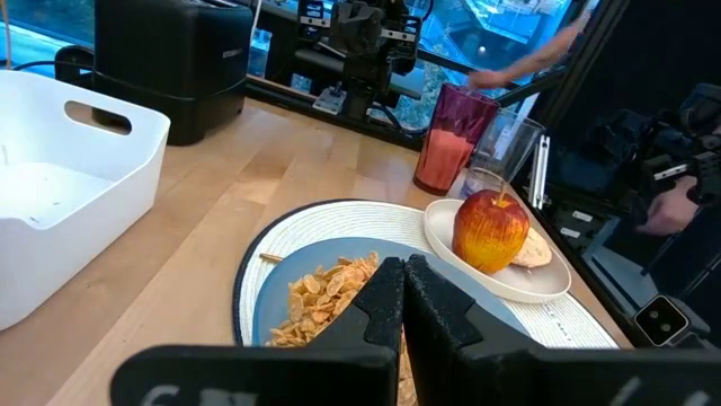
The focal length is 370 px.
The estimated width of the red apple at (491, 224) is 7.6 centimetres.
